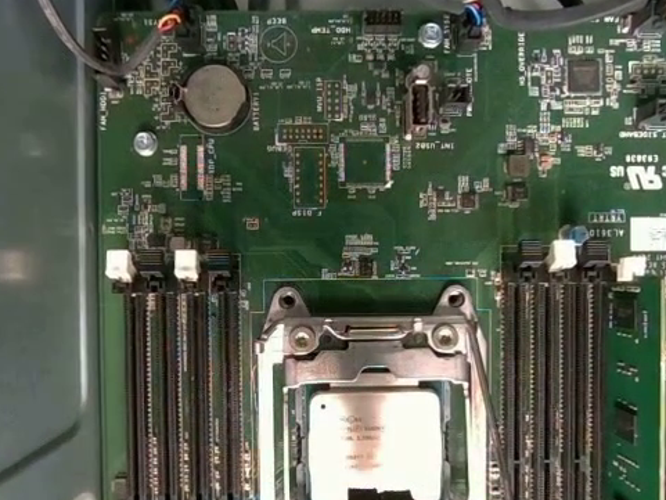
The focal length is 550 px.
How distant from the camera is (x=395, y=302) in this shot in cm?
18.2

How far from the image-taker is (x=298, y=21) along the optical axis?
0.185 m

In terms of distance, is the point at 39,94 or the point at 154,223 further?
the point at 154,223

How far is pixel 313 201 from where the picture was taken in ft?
0.600

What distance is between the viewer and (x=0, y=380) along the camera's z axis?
131mm

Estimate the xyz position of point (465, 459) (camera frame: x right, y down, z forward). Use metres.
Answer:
(0.044, 0.070, 0.178)

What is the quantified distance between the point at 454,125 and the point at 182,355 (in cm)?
11.8

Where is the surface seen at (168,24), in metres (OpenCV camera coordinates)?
(-0.049, -0.067, 0.165)

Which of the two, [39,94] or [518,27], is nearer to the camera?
[39,94]

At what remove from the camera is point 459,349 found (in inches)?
6.89

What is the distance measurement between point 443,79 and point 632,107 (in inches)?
2.54

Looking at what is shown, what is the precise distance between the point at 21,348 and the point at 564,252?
0.154 m

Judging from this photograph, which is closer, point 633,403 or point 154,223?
point 633,403

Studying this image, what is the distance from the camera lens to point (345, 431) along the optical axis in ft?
0.562

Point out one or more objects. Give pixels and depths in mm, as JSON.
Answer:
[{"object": "lever", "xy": [496, 442], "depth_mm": 178}, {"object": "green motherboard", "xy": [353, 159], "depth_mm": 184}, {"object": "cpu cover", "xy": [375, 443], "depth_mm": 171}]

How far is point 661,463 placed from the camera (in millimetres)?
147

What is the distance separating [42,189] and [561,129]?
163mm

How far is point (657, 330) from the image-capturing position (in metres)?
0.151
